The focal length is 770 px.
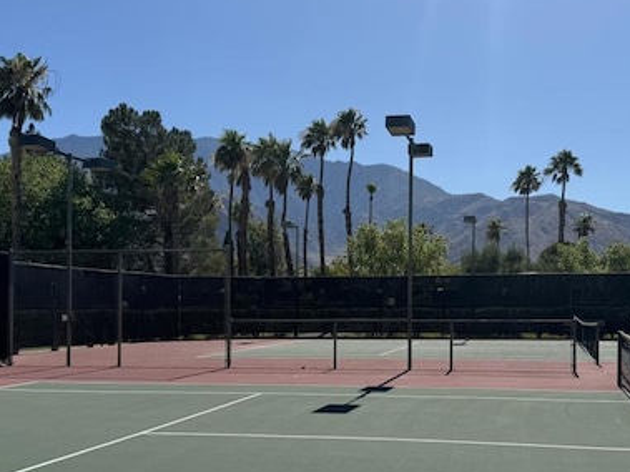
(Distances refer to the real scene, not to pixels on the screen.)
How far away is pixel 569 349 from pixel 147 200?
44.2m

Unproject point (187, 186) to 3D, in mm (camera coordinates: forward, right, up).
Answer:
(61714, -9892, 3740)

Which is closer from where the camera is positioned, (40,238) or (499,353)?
(499,353)

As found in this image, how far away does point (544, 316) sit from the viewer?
119 ft

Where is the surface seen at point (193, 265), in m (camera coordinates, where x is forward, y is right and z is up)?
(65.74, -10.09, -2.52)

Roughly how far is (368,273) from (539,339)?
71.7ft

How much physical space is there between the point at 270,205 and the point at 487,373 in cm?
5056

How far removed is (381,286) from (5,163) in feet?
107

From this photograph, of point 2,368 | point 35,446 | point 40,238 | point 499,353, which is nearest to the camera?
point 35,446

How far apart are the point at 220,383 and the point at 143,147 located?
172 ft

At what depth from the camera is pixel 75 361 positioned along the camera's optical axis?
24056 mm

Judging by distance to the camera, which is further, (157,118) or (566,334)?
(157,118)

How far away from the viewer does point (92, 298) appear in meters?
31.3

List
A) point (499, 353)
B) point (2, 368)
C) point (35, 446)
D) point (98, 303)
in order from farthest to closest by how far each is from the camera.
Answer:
point (98, 303) → point (499, 353) → point (2, 368) → point (35, 446)

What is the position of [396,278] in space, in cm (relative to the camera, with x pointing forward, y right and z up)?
(3818, 408, -213)

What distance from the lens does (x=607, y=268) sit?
72653 mm

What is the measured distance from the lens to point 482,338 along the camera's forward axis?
118ft

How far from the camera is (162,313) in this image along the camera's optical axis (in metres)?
36.0

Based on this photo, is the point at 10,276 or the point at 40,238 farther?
the point at 40,238

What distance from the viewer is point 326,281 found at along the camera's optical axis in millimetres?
39322

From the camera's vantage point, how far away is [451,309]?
124 ft

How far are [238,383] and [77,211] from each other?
37.4m

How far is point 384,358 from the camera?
80.6 ft
